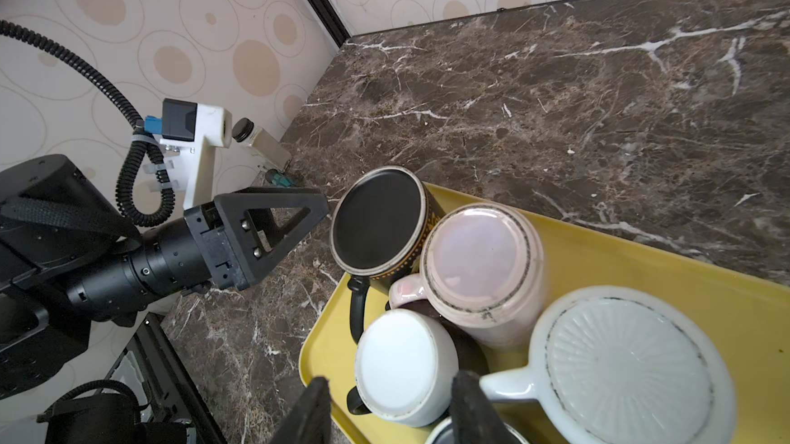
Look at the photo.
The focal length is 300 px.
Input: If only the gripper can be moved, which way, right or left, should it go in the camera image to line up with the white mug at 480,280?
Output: right
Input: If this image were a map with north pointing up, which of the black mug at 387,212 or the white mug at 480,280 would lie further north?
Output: the black mug
